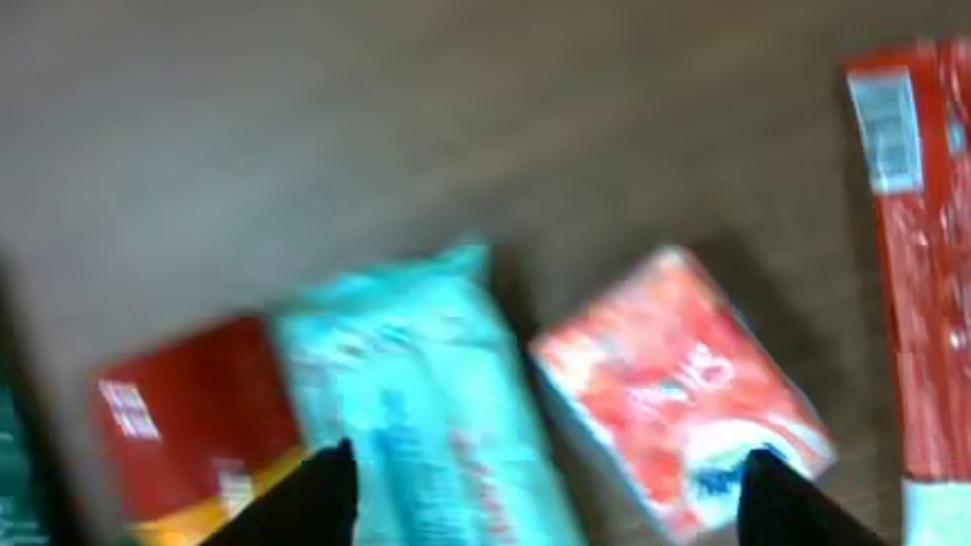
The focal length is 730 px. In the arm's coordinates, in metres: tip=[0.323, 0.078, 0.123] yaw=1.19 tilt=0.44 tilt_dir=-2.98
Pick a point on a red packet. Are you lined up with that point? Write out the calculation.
Red packet: pixel (684, 385)
Going straight down, the gripper lands at: (644, 319)
Offset right in the picture ≈ 0.012 m
Offset up in the picture ≈ -0.018 m
Picture right, in the arm's axes = (cos(yaw), sin(yaw)) = (cos(1.19), sin(1.19)) = (0.372, 0.928)
Picture up, in the arm's axes = (-sin(yaw), cos(yaw)) = (-0.928, 0.372)
Move = offset right × picture right + offset up × picture up = 0.012 × (0.372, 0.928) + (-0.018) × (-0.928, 0.372) = (0.021, 0.004) m
Target = tip + move = (0.323, 0.078) + (0.021, 0.004) = (0.344, 0.082) m
Length of the move = √(0.021² + 0.004²) = 0.021 m
Lined up (within 0.02 m)? 0.021 ≥ 0.02, so no
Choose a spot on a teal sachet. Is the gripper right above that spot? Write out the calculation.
Teal sachet: pixel (432, 421)
Going straight down, the gripper lands at: (644, 319)
Offset right in the picture ≈ -0.065 m
Offset up in the picture ≈ -0.035 m
Picture right, in the arm's axes = (cos(yaw), sin(yaw)) = (cos(1.19), sin(1.19)) = (0.372, 0.928)
Picture up, in the arm's axes = (-sin(yaw), cos(yaw)) = (-0.928, 0.372)
Move = offset right × picture right + offset up × picture up = -0.065 × (0.372, 0.928) + (-0.035) × (-0.928, 0.372) = (0.008, -0.073) m
Target = tip + move = (0.323, 0.078) + (0.008, -0.073) = (0.331, 0.005) m
Length of the move = √(0.008² + (-0.073)²) = 0.073 m
Lined up (within 0.02 m)? 0.073 ≥ 0.02, so no
